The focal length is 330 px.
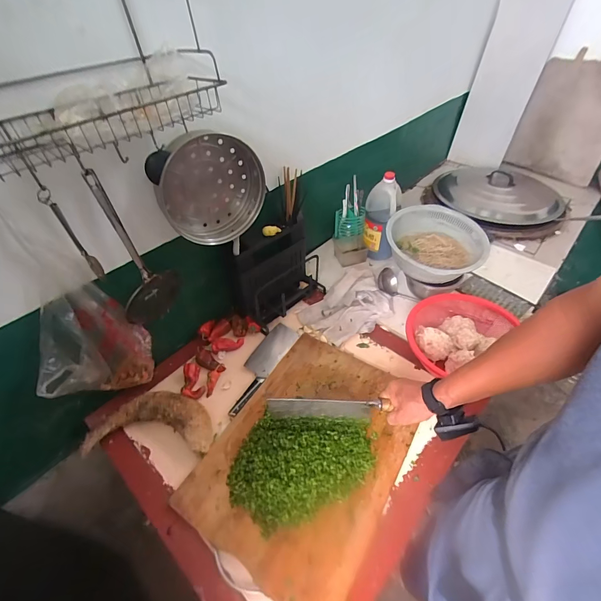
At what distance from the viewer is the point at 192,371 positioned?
2.821ft

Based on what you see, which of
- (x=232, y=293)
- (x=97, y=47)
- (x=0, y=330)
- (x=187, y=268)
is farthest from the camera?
(x=232, y=293)

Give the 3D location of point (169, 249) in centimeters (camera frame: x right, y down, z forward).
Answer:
(-30.0, -11.8, 75.8)

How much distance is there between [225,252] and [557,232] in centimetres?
129.5

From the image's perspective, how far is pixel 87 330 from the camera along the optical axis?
69.8cm

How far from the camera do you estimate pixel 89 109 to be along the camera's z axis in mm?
528

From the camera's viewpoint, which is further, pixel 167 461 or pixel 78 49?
pixel 167 461

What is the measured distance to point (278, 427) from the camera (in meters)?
0.73

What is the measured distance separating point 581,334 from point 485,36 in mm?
1850

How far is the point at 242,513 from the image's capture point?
63.5 cm

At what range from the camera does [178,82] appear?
24.07 inches

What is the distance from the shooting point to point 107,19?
0.50 metres

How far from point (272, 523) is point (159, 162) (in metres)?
0.73

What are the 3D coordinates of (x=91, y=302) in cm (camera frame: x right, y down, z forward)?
(-42.8, 0.5, 67.7)

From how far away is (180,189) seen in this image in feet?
2.38

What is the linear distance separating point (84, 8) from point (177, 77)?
15.4 centimetres

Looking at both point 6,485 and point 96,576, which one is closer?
point 6,485

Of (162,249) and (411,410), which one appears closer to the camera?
(411,410)

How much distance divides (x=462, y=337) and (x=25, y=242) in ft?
3.03

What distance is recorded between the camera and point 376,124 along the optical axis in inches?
48.01

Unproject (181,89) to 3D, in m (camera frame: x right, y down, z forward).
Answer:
(-0.224, -0.397, 0.622)

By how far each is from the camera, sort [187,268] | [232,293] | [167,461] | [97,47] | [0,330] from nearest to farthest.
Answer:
[97,47] < [0,330] < [167,461] < [187,268] < [232,293]

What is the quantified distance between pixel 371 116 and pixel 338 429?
1.07 metres
